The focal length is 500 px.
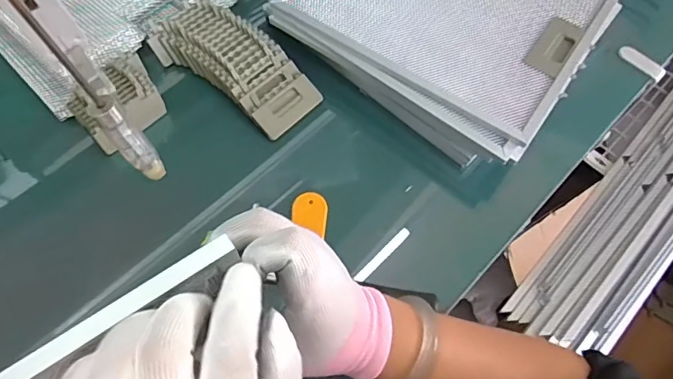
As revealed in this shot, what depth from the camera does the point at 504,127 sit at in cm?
52.1

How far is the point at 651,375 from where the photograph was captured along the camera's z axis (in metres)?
1.053

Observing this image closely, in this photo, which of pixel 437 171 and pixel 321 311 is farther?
pixel 437 171

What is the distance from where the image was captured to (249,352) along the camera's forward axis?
0.216m

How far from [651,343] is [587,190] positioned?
1.515 ft

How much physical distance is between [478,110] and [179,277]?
39.4 centimetres

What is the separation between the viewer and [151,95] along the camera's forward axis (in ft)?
1.857

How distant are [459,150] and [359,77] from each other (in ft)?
0.474

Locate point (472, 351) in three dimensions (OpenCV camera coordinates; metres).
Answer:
(0.101, 0.120, 0.379)

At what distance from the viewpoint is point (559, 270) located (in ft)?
2.345

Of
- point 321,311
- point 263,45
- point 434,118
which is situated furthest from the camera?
point 263,45

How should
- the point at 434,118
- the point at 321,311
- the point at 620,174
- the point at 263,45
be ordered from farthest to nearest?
the point at 620,174
the point at 263,45
the point at 434,118
the point at 321,311

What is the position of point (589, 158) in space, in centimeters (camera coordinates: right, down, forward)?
(40.7, -5.2, 80.8)

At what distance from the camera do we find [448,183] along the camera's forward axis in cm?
62.8

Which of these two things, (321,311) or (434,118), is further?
(434,118)

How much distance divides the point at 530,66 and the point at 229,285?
0.457 meters

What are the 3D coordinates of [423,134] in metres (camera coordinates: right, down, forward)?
(0.103, -0.066, 0.588)

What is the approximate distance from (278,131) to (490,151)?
241 millimetres

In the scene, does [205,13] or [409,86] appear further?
[205,13]

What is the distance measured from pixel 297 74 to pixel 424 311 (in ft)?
1.125

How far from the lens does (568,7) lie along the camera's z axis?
58.1 centimetres

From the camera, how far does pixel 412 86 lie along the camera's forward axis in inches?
21.38

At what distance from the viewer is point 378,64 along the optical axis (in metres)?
0.556
